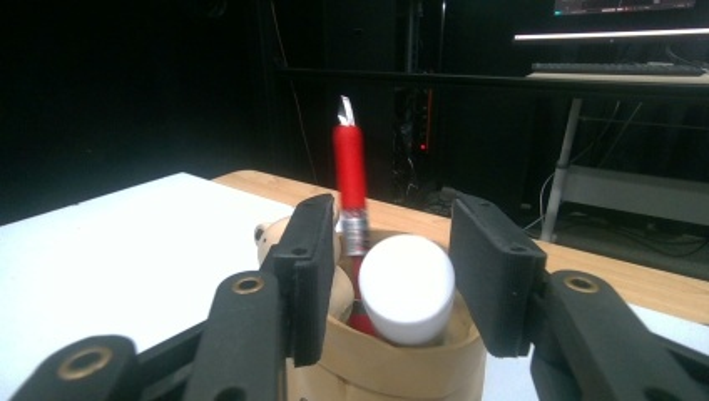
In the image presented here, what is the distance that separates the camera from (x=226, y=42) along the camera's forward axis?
122.6cm

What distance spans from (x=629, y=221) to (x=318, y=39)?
160.6 cm

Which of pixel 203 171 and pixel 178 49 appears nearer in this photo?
pixel 178 49

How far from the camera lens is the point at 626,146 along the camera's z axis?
1.539 m

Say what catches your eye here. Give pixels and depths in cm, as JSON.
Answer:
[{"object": "white cylinder", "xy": [405, 289], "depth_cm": 9.0}]

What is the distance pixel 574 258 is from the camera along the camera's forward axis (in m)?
0.318

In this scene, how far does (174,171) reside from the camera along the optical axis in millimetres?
1169

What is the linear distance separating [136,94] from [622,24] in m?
1.520

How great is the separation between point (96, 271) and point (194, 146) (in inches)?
40.35

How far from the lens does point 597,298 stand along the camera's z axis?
6.3cm

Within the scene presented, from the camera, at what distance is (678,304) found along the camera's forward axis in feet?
0.842

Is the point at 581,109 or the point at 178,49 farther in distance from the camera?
the point at 581,109

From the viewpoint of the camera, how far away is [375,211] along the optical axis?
409mm

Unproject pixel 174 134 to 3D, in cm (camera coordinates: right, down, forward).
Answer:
(-57.2, -20.9, 114.5)

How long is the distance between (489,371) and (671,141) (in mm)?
1788

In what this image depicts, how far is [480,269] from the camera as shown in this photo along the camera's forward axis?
80mm

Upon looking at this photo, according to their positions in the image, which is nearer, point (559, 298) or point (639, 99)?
point (559, 298)

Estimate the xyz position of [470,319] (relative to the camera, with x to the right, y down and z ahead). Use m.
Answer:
(0.031, 0.032, 0.098)
